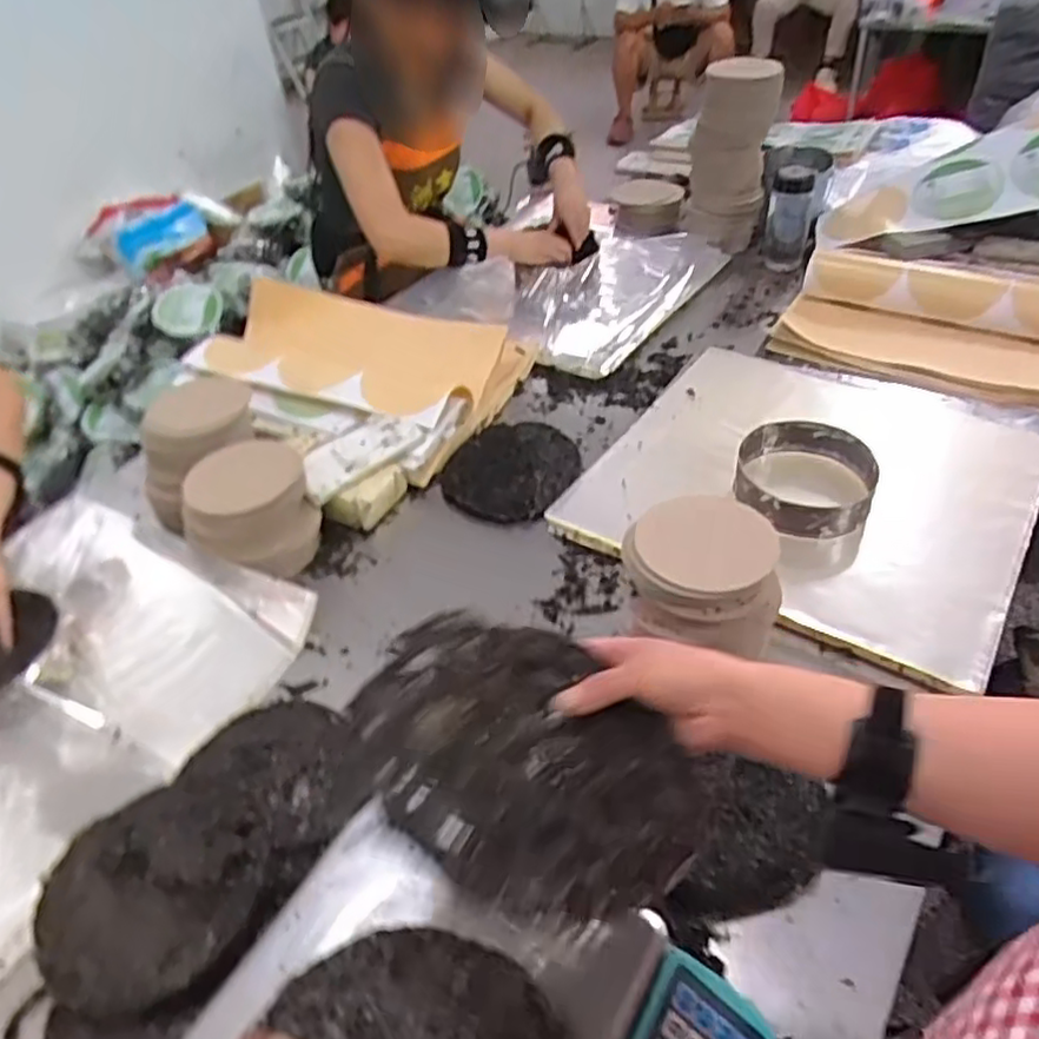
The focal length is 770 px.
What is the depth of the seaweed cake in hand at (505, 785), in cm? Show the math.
Edge pixels: (390, 648), (668, 887)
True size ≈ 20.6 cm
Size in the image = √((668 − 390)² + (887 − 648)²) = 367 px
Depth = focal length × true size ÷ size in the image = 770 × 20.6 ÷ 367 = 43.2 cm
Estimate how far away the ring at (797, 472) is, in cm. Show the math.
Edge pixels: (733, 480), (878, 480)
True size ≈ 19.1 cm
Size in the image = 878 − 733 = 145 px
Depth = focal length × true size ÷ size in the image = 770 × 19.1 ÷ 145 = 101.4 cm
